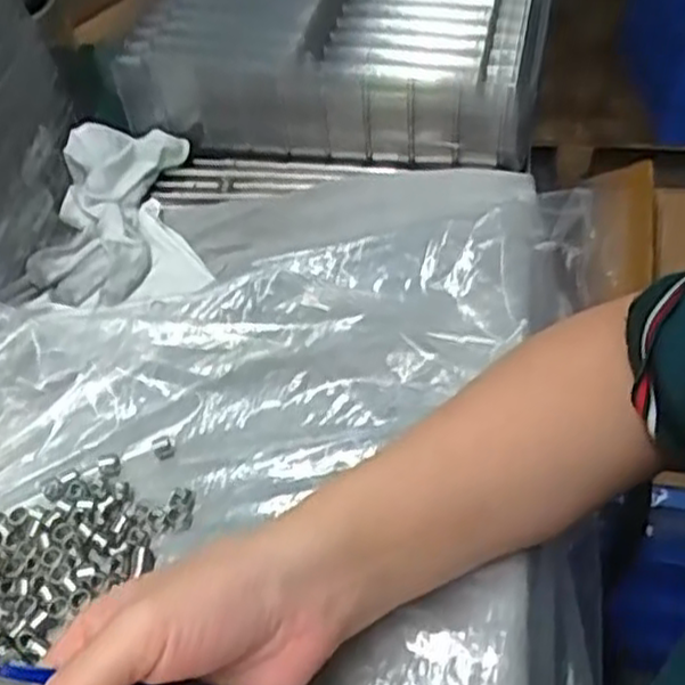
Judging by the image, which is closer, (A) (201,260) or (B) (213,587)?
(B) (213,587)

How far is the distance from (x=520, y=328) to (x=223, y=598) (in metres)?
0.231

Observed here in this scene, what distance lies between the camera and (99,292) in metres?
0.492

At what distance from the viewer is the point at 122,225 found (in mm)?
518

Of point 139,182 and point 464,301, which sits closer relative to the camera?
point 464,301

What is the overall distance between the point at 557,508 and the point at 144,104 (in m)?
0.392

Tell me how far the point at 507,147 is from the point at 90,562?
0.354m

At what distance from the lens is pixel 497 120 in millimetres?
525

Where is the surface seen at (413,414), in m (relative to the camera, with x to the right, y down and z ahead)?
(0.036, 0.037, 0.423)

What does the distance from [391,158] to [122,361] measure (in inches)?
9.08

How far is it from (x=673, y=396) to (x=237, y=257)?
0.914 feet

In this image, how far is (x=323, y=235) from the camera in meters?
0.521

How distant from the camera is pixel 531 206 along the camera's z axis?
488 millimetres

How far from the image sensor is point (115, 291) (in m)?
0.489

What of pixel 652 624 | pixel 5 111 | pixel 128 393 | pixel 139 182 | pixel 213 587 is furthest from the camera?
pixel 652 624

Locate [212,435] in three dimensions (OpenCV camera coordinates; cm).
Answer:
(-6.8, 4.9, 43.2)

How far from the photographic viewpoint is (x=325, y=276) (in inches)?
18.45

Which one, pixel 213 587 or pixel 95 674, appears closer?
pixel 95 674

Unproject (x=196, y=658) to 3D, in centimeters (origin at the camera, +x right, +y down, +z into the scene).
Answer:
(-4.8, 10.4, 26.9)

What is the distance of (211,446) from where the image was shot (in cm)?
42.8

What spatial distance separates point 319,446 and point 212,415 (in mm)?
65

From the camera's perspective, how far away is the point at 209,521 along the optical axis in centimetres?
39.8

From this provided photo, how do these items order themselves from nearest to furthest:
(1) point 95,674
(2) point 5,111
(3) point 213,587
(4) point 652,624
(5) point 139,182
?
(1) point 95,674, (3) point 213,587, (2) point 5,111, (5) point 139,182, (4) point 652,624
